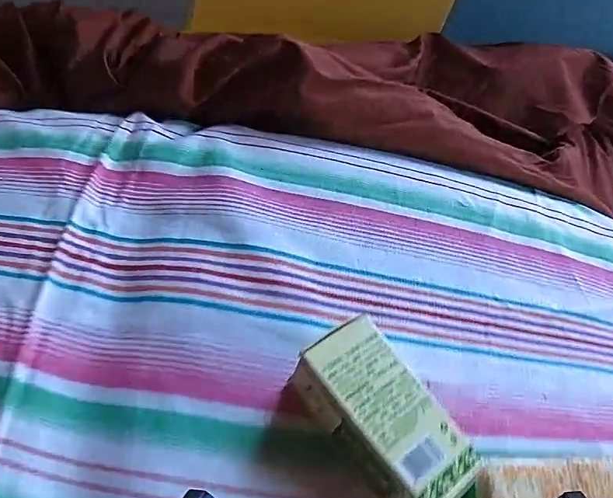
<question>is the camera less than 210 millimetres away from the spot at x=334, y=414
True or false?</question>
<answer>True.</answer>
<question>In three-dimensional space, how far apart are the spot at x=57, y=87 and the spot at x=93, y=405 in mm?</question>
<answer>Roughly 243 millimetres.</answer>
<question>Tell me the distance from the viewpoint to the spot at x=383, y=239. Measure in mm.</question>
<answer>Roughly 232 millimetres.</answer>
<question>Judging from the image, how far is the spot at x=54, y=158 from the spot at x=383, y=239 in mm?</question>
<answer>Roughly 182 millimetres.</answer>
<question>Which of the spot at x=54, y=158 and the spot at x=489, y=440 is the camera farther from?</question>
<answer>The spot at x=54, y=158.</answer>
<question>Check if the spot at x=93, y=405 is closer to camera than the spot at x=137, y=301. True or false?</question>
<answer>True.</answer>
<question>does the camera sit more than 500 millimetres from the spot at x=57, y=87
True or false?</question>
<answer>False.</answer>
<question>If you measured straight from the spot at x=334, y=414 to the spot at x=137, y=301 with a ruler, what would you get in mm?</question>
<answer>Roughly 98 millimetres.</answer>
